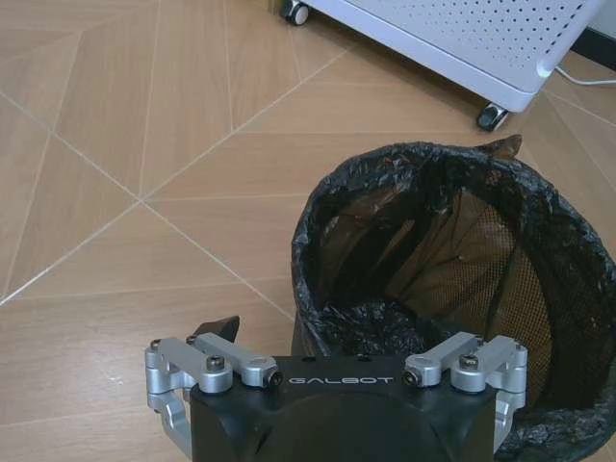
Checking: how far is the spot at (441, 195) from my camera right now? [cm]
Answer:
35.7 cm.
closer one? the spot at (25, 403) / the spot at (320, 105)
Answer:
The spot at (25, 403).
Kindly provide the distance between the trash bin at (452, 290) and the spot at (485, 120). [cm]
Answer:
46.0 cm.
Estimate the distance from the camera to the trash bin at (452, 290). [cm]
Answer:
41.6 cm.
Find the depth of the spot at (126, 89). [cm]
Answer:
66.6 cm.
If you measured from the camera, would the spot at (410, 280) or the spot at (485, 120) be closer?
Answer:
The spot at (410, 280).
